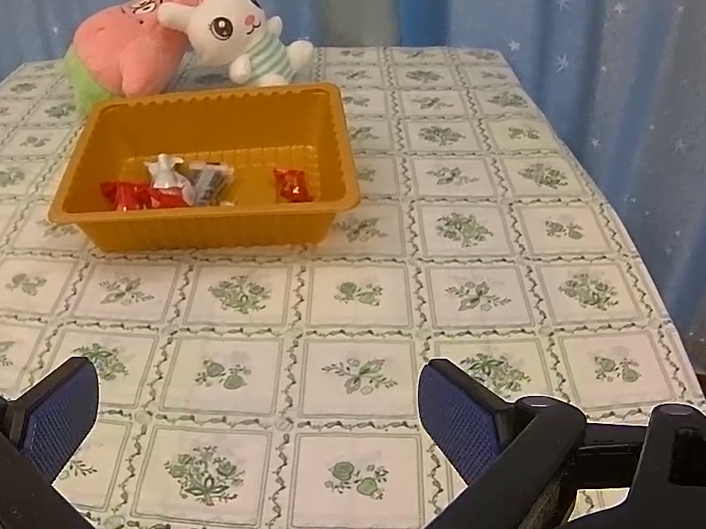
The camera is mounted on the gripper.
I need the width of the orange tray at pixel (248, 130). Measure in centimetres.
27.0 cm.

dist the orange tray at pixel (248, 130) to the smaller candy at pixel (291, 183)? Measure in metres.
0.100 m.

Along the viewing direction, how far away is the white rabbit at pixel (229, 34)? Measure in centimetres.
75.2 cm.

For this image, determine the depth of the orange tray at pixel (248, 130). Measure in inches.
27.1 in.

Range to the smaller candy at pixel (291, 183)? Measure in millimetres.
624 mm.

